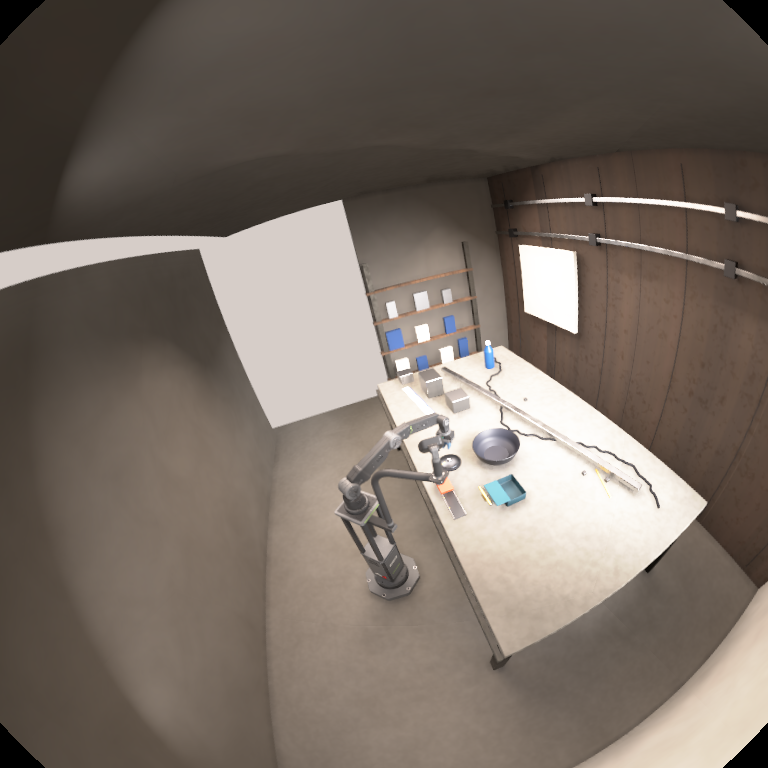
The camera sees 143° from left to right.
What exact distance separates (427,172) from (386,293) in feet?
4.806

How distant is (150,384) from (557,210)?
3.463 metres

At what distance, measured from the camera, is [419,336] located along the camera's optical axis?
11.785ft

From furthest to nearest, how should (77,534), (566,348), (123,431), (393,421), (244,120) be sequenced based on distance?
(566,348)
(393,421)
(123,431)
(77,534)
(244,120)

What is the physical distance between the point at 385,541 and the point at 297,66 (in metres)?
2.151

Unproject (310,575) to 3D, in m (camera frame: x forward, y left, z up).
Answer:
(2.063, 0.579, -1.510)

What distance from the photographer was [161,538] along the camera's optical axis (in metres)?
1.159

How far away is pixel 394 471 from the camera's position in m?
1.135

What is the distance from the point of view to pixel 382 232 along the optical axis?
3060mm

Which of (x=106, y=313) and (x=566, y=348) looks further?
(x=566, y=348)

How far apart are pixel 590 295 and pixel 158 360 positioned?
342.4 centimetres

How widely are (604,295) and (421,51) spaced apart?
243.5cm

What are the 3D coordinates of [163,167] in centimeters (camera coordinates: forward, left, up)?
(58.9, 65.6, 64.4)

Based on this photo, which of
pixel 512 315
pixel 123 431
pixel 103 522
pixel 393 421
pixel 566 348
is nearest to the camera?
pixel 103 522

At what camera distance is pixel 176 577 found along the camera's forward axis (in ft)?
3.685

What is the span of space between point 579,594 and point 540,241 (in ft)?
9.795

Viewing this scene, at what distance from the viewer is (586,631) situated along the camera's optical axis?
1167 mm

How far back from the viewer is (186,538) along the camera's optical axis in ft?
4.485

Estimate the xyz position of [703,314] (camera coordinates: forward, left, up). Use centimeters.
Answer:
(116.6, -203.1, 44.2)

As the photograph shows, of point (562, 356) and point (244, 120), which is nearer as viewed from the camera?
point (244, 120)

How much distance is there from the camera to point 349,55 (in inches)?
14.68

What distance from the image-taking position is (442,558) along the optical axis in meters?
1.993
